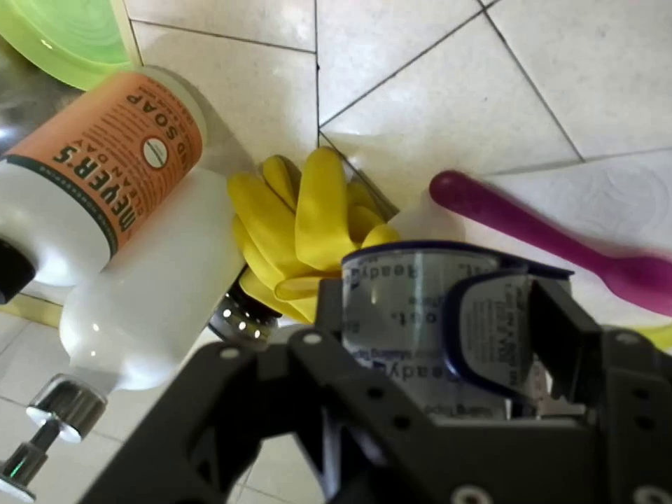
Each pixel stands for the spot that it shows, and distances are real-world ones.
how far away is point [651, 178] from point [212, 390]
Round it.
The direct distance between point [212, 390] and point [651, 178] works out to 23 centimetres.
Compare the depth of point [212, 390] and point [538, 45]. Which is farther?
Comparing how far point [212, 390] and point [538, 45] are from the camera, the farther is point [538, 45].
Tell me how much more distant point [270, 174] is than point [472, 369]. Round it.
Relative to point [472, 369], point [270, 174] is further back by 17 centimetres.
